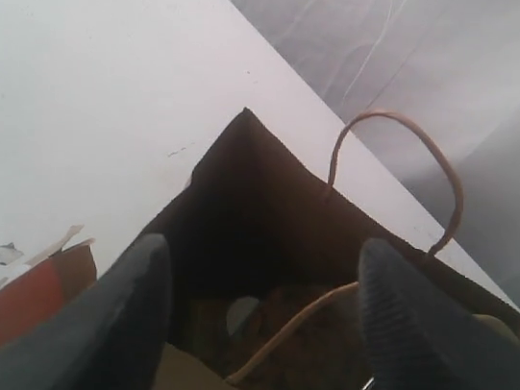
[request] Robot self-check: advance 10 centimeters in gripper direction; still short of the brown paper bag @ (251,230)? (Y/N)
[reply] Y
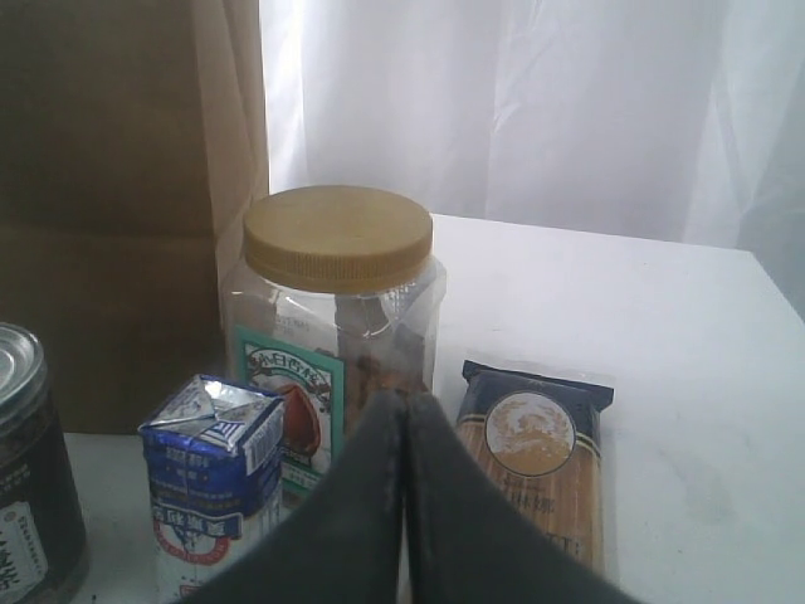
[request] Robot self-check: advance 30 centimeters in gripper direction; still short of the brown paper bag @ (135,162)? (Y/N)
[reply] N
